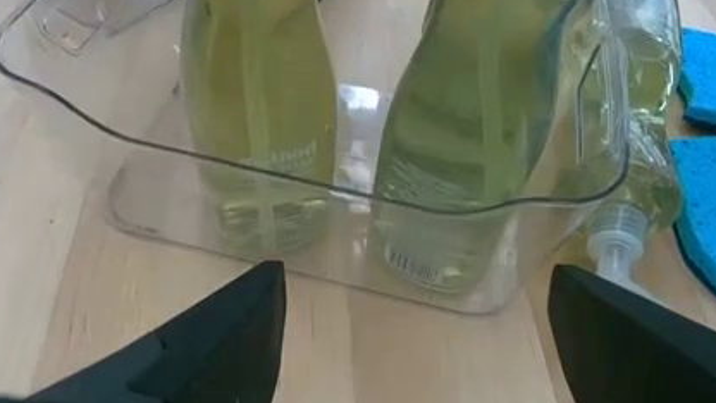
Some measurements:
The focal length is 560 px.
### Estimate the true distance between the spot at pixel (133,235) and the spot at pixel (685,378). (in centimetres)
27.1 centimetres

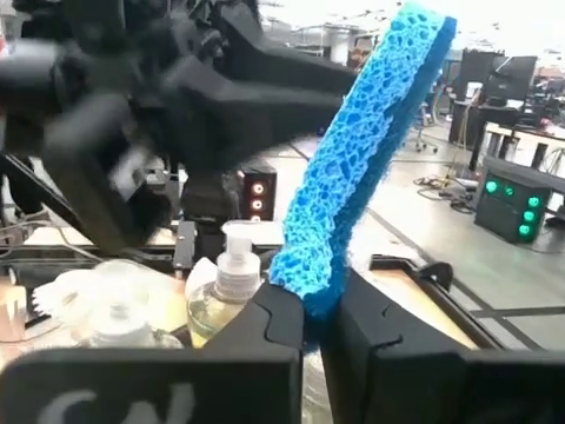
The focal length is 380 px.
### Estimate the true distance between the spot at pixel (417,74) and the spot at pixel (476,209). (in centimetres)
361.1 centimetres

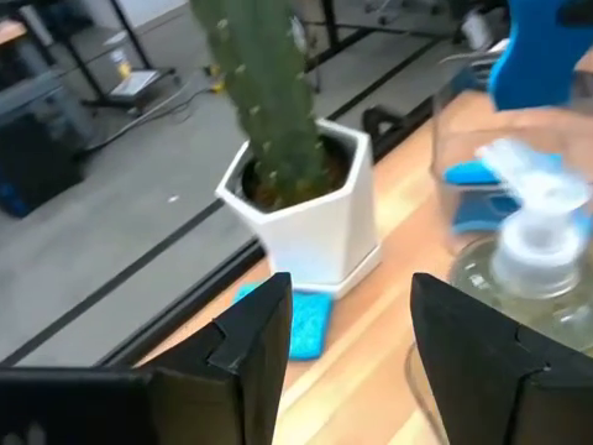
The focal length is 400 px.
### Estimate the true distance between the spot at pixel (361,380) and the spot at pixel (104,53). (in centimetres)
373.5 centimetres

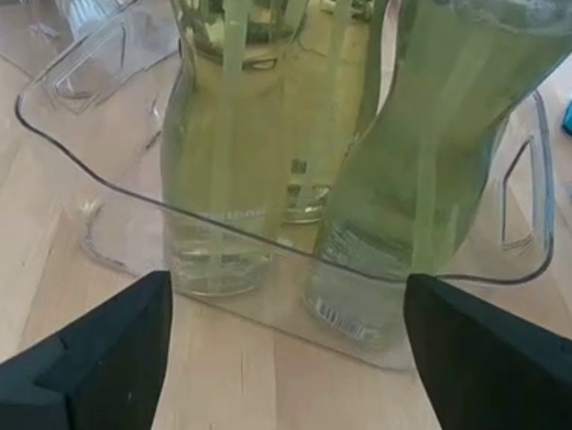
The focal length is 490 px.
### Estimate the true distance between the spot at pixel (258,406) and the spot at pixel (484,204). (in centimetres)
23.2 centimetres

